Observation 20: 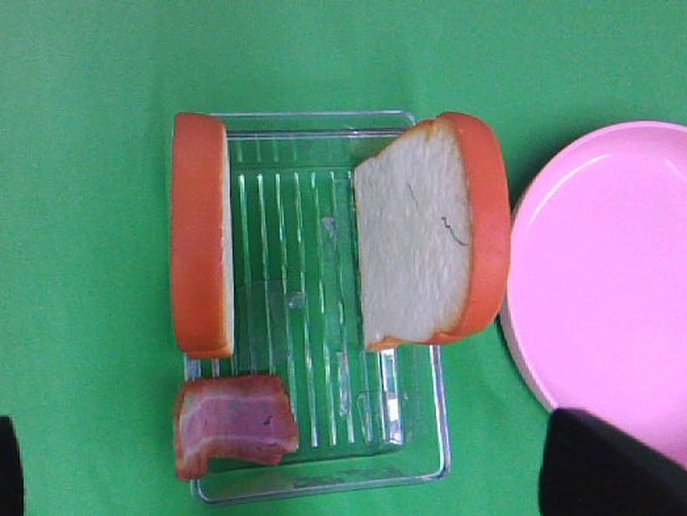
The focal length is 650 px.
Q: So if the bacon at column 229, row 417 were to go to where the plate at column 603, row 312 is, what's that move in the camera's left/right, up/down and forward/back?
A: Right: 23.0 centimetres, up: 5.7 centimetres, forward: 4.5 centimetres
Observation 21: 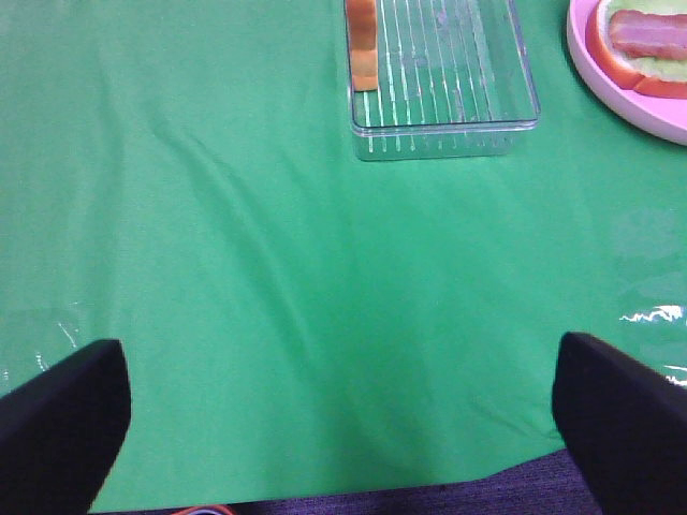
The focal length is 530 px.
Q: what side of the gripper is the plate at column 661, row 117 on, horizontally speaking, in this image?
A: Right
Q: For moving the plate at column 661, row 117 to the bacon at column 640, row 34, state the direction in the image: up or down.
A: Up
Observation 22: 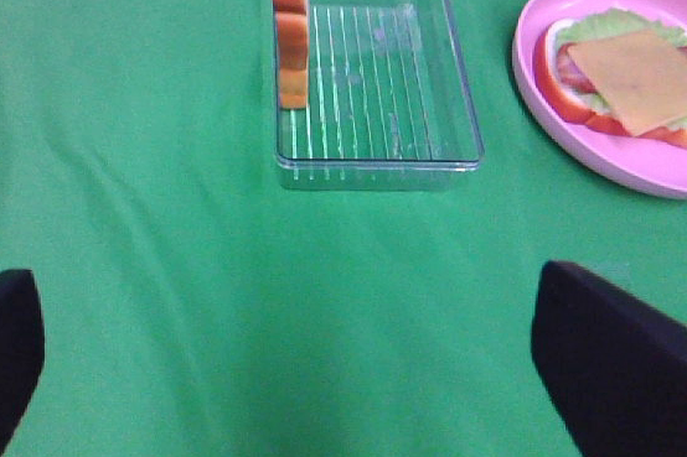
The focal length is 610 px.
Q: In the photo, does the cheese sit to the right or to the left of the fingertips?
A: Right
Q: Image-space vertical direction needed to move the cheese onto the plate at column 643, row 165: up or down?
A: Down
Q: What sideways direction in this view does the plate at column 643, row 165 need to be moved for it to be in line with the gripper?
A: Left
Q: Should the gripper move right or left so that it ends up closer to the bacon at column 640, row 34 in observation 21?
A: Right
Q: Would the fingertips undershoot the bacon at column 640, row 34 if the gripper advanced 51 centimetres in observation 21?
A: No
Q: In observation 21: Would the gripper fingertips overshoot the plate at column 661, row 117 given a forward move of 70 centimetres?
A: Yes
